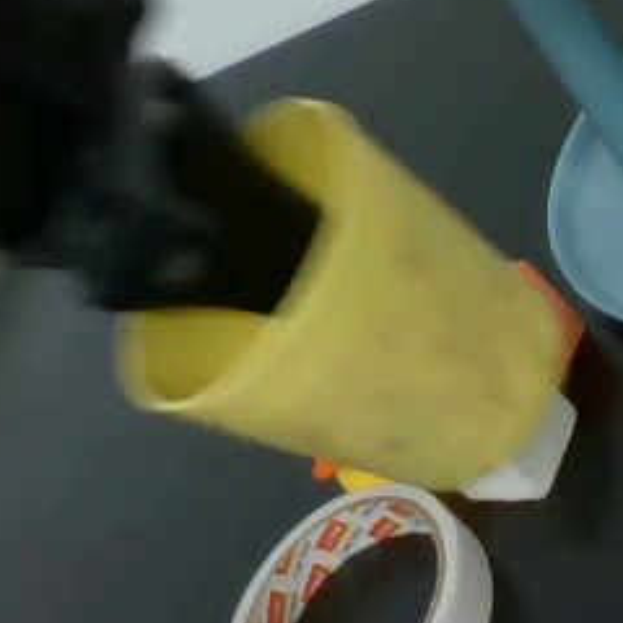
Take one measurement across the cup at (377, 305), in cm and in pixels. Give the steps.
Real span ≈ 7.2 cm
Edges: (285, 450), (443, 203)
Span in the image = sqrt((443 - 285)^2 + (450 - 203)^2) = 293 px
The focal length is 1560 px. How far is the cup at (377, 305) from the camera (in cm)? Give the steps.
Depth = focal length * real span / span in the image = 1560 * 7.2 / 293 = 38.3 cm
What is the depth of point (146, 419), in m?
0.60
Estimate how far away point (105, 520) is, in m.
0.58
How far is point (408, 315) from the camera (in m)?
0.37
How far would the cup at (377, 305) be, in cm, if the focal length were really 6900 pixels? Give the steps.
Depth = focal length * real span / span in the image = 6900 * 7.2 / 293 = 169.6 cm
